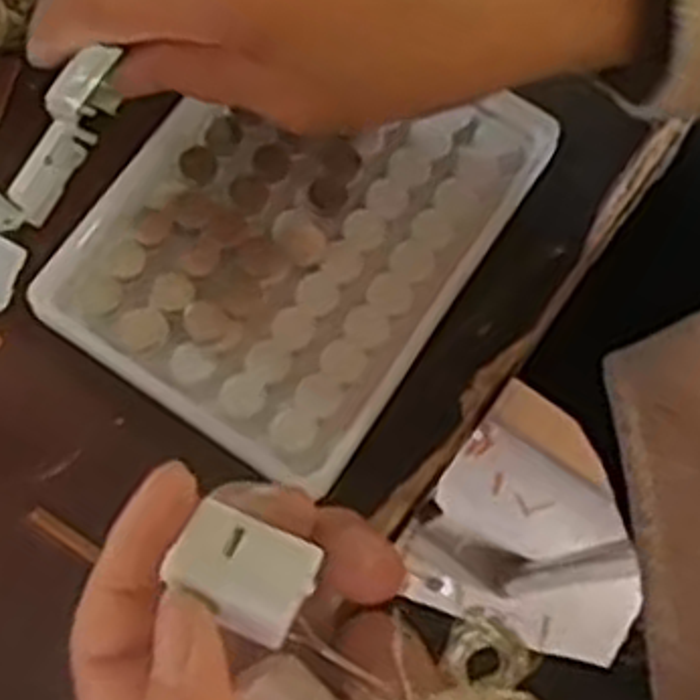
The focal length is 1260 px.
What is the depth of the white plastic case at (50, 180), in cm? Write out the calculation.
Opposite edges: (83, 128), (23, 222)
Physical span: about 3.2 cm
Span in the image = sqrt((83 - 23)^2 + (222 - 128)^2) = 112 px
Depth = focal length * physical span / span in the image = 1260 * 3.2 / 112 = 36.0 cm
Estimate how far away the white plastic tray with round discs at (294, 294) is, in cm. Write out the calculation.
Opposite edges: (509, 95), (256, 473)
Physical span: about 12.8 cm
Span in the image = sqrt((509 - 256)^2 + (473 - 95)^2) = 455 px
Depth = focal length * physical span / span in the image = 1260 * 12.8 / 455 = 35.4 cm
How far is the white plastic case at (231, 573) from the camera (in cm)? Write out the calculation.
Opposite edges: (174, 541), (304, 605)
Physical span: about 2.8 cm
Span in the image = sqrt((304 - 174)^2 + (605 - 541)^2) = 145 px
Depth = focal length * physical span / span in the image = 1260 * 2.8 / 145 = 24.3 cm
